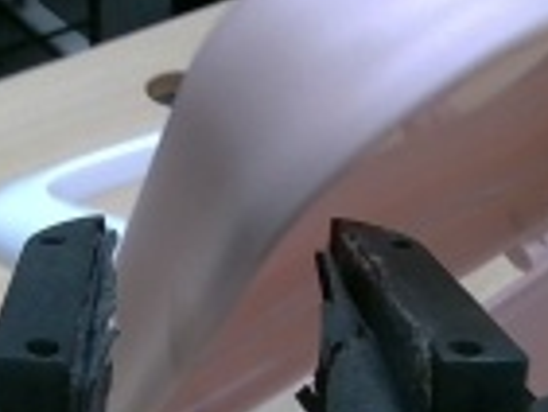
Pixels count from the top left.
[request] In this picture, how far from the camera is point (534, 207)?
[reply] about 26.5 cm
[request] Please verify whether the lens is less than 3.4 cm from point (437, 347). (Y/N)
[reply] N
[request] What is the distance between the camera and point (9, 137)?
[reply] about 53.0 cm
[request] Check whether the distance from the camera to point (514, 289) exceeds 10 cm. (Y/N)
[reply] Y
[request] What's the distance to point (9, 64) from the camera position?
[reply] about 178.3 cm
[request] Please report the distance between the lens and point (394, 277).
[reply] about 9.4 cm
